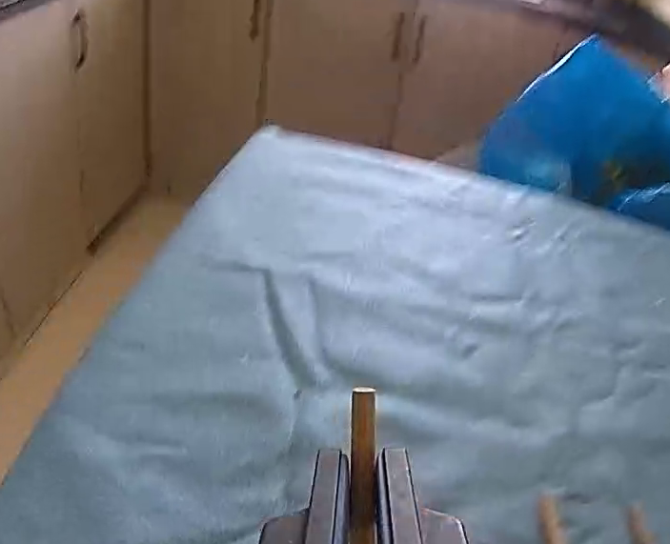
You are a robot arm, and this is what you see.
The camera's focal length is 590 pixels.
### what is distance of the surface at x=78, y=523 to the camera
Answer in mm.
Close to 256mm.

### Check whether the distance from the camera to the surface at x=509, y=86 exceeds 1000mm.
yep

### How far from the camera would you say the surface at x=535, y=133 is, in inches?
That's 30.5in.

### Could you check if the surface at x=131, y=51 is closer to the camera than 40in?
nope

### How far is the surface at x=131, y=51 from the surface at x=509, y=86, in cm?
Roughly 101.5cm.

